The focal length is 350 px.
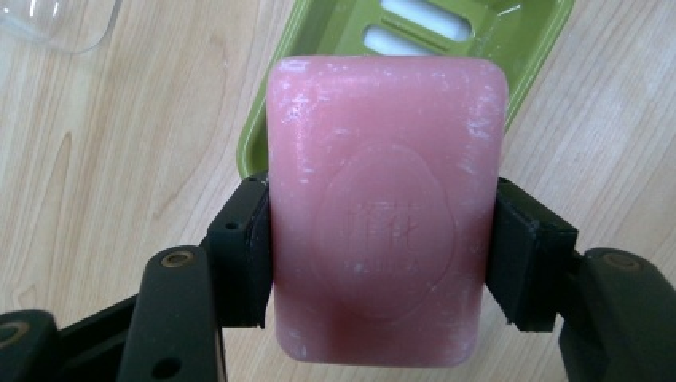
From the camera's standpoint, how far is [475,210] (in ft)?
0.240

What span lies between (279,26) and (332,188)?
122mm

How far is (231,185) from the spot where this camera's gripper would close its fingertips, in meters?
0.091

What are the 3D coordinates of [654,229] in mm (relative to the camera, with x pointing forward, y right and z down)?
(165, 152, 19)

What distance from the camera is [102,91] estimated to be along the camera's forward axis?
174 mm

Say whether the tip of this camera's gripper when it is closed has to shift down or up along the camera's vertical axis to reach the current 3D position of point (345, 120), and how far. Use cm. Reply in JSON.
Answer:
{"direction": "up", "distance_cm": 2.2}

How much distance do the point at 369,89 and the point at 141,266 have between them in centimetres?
17.7

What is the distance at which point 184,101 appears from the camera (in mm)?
172

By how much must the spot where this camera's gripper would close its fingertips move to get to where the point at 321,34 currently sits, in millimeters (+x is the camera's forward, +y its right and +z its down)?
(30, -17, -73)

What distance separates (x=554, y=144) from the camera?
16.1 cm

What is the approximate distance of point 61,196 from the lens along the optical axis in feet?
0.610

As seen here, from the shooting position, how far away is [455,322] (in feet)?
0.257

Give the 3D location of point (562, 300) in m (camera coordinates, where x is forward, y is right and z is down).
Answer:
(0.071, 0.046, 0.022)

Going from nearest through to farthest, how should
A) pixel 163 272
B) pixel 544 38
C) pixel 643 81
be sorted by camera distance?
pixel 163 272, pixel 544 38, pixel 643 81

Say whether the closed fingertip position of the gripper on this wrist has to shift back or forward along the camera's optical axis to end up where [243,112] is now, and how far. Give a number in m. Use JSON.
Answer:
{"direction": "forward", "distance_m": 0.057}

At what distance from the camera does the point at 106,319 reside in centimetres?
6.5

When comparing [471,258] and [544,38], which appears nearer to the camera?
[471,258]

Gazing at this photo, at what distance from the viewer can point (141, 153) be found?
0.178 metres

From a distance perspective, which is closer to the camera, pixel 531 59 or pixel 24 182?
pixel 531 59

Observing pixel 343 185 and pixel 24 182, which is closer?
pixel 343 185

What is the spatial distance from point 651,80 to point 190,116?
21.5 centimetres

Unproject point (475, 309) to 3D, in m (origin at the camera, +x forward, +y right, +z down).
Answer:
(0.079, 0.032, 0.027)

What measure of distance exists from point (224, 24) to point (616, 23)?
0.581 ft

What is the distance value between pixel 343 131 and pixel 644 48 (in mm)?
165

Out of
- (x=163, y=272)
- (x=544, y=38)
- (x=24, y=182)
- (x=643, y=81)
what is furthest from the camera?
(x=24, y=182)

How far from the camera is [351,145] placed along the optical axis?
2.76 inches

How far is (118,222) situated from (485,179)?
7.42 inches
